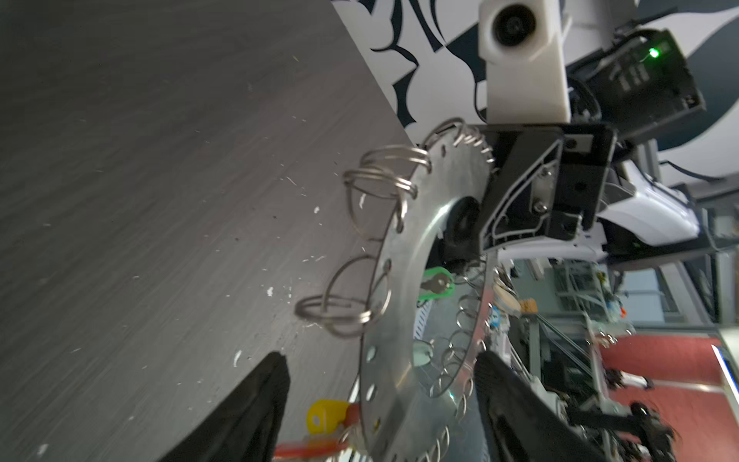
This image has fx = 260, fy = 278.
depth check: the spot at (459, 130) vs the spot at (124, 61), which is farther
The spot at (124, 61)
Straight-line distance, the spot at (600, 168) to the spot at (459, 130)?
4 inches
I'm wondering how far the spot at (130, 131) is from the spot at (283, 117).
7 inches
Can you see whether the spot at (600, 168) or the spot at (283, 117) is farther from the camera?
The spot at (283, 117)
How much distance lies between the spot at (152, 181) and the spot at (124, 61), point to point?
5 inches
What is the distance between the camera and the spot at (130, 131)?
10 inches
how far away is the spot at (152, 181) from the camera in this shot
11 inches
